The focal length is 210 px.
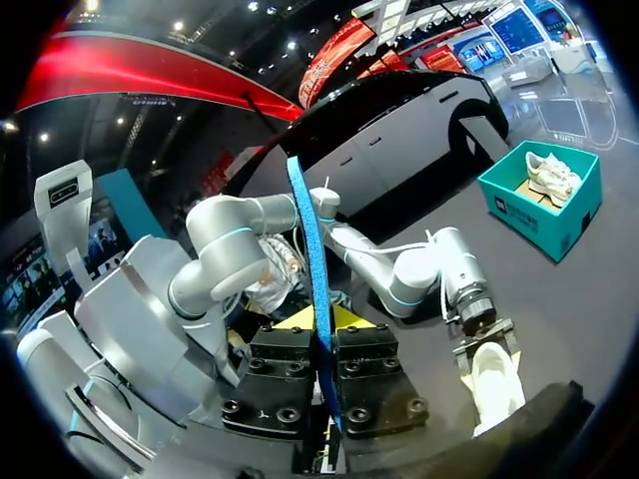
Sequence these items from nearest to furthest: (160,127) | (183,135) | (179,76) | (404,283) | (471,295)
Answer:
(471,295)
(404,283)
(179,76)
(160,127)
(183,135)

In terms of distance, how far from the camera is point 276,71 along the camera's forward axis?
4.929m

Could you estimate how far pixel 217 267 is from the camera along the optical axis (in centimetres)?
34.0

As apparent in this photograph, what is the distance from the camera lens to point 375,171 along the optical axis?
2.409 meters

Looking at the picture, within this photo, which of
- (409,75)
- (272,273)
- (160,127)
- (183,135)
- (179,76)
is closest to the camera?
(272,273)

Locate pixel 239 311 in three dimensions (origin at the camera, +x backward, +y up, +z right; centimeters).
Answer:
(-188.7, -81.2, -82.4)

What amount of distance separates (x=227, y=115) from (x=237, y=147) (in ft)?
3.413

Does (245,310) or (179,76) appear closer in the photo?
(245,310)

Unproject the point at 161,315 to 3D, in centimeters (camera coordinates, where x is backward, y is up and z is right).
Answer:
(-32.3, -18.0, -33.7)

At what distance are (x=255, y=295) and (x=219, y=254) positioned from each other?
3.097 feet

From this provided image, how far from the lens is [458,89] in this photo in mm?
1792

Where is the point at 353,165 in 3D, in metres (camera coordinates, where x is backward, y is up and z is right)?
(-2.418, 0.775, 0.381)

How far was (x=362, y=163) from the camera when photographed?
239.2 centimetres

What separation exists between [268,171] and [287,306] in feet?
6.291

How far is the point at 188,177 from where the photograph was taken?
5.339 m

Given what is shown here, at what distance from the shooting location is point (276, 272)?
49.01 inches

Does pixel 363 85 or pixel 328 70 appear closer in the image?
pixel 363 85

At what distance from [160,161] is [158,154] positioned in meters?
0.275

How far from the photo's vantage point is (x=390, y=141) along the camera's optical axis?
7.330ft

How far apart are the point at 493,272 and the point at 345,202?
89.69 inches

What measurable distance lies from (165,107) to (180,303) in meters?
6.107

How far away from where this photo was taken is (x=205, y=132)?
4955 mm

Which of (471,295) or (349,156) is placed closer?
(471,295)
